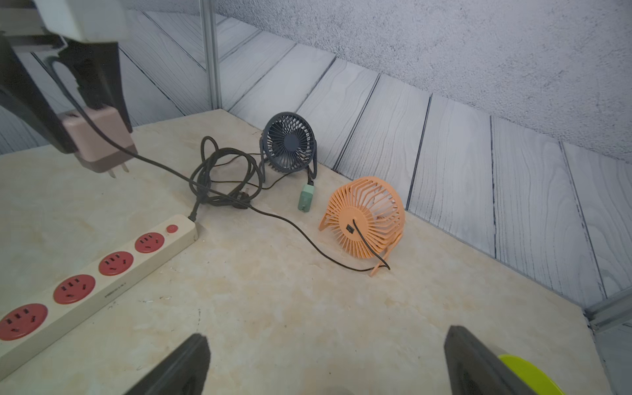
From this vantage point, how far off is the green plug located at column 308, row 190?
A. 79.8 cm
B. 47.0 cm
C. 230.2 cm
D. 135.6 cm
B.
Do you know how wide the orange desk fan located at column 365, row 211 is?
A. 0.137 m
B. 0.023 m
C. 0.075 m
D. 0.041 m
A.
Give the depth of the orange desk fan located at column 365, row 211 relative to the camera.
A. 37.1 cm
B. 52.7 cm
A.
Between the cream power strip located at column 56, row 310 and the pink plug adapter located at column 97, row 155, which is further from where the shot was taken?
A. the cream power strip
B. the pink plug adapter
A.
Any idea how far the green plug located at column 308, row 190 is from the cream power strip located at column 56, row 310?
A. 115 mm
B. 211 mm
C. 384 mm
C.
